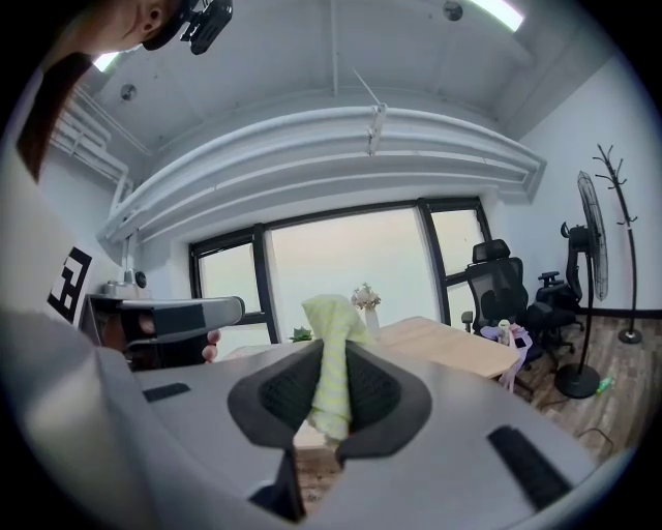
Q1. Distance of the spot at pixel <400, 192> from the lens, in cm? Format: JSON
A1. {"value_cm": 127.3}

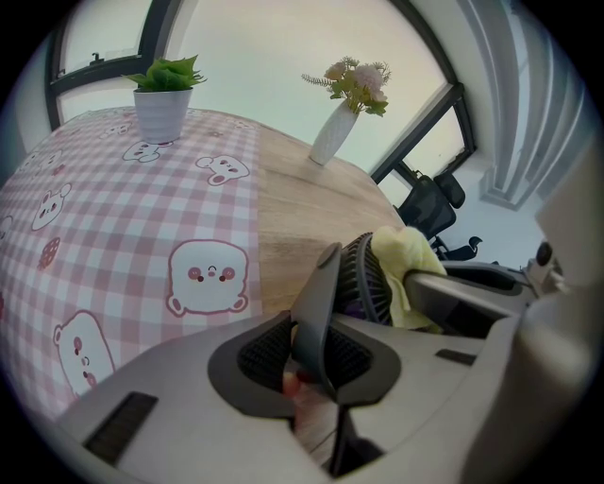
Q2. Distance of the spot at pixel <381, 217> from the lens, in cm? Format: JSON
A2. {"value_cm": 41.6}

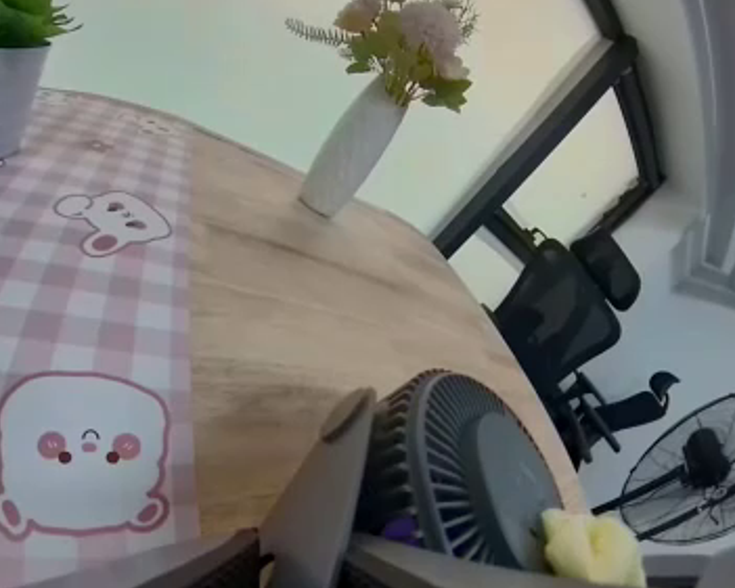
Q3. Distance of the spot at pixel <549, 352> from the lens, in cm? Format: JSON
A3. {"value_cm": 128.8}

